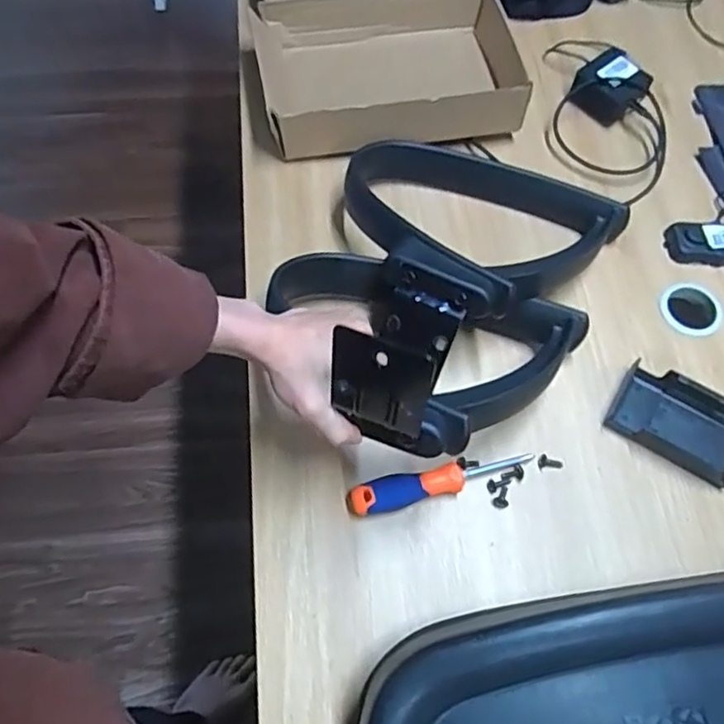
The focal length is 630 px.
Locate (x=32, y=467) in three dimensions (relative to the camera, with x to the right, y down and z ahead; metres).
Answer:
(-0.739, 0.236, 1.413)

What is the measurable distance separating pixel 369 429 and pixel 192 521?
984mm

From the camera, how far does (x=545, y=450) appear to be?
0.635m

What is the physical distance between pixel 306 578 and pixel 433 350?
0.249 meters

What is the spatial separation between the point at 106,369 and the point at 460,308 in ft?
1.086

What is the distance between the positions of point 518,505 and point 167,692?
0.937m

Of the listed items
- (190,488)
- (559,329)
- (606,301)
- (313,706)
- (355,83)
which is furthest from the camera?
(190,488)

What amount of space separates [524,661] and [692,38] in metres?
0.936

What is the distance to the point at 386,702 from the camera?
1.493 ft

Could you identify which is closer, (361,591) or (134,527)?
(361,591)

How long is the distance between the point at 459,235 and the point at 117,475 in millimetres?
1005

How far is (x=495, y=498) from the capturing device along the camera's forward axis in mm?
611

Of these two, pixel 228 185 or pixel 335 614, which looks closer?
pixel 335 614

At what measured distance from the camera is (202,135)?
183.8cm

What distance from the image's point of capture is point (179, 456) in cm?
143.2

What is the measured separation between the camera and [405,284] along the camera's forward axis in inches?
24.29

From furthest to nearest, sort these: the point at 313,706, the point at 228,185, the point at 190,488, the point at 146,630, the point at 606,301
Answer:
the point at 228,185 → the point at 190,488 → the point at 146,630 → the point at 606,301 → the point at 313,706

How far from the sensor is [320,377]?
0.490 metres

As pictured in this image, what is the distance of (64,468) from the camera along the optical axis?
1.421 meters

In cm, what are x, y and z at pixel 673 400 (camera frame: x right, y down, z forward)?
(32.8, 4.0, 66.2)

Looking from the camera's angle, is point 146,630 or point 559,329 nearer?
point 559,329

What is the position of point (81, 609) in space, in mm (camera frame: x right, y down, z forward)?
(-573, 506, 1287)

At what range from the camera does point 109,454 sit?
1433 millimetres
